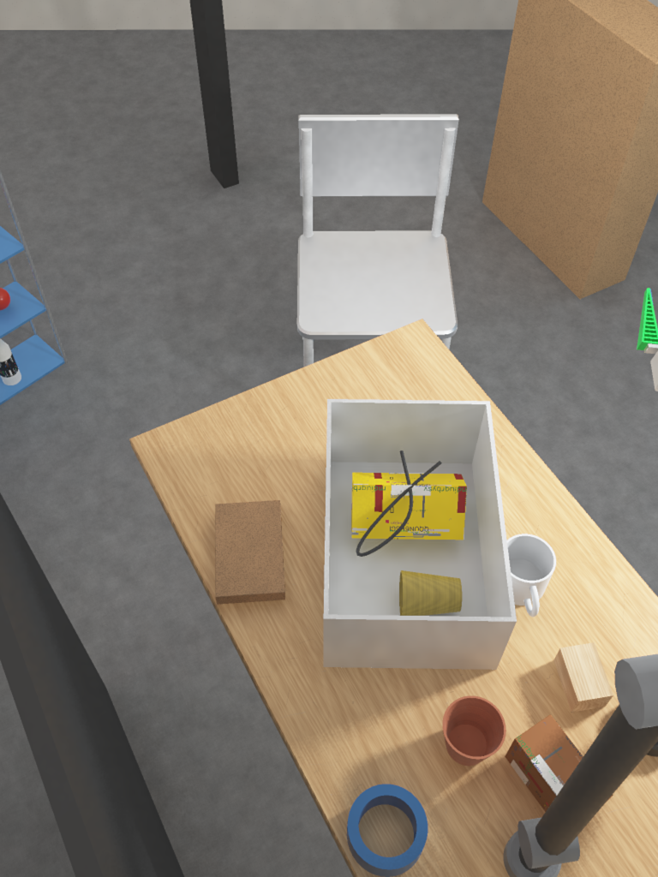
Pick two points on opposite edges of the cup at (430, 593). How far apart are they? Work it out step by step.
Actual size ≈ 9.4 cm
Edge pixels: (399, 593), (461, 593)
Apparent size = 461 - 399 = 62 px
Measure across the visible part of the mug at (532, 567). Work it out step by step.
Actual size ≈ 12.1 cm
Edge pixels: (529, 535), (538, 610)
Apparent size = √((538 - 529)² + (610 - 535)²) = 76 px
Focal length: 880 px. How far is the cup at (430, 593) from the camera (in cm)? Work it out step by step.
Depth = focal length × actual size / apparent size = 880 × 9.4 / 62 = 133.4 cm
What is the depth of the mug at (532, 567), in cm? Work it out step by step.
Depth = focal length × actual size / apparent size = 880 × 12.1 / 76 = 140.1 cm
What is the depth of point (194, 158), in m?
3.576
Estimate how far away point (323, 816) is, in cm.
121.4
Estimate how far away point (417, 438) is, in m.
1.488
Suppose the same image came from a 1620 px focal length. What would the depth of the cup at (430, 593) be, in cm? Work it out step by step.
Depth = focal length × actual size / apparent size = 1620 × 9.4 / 62 = 245.6 cm
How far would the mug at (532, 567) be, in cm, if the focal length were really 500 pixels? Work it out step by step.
Depth = focal length × actual size / apparent size = 500 × 12.1 / 76 = 79.6 cm
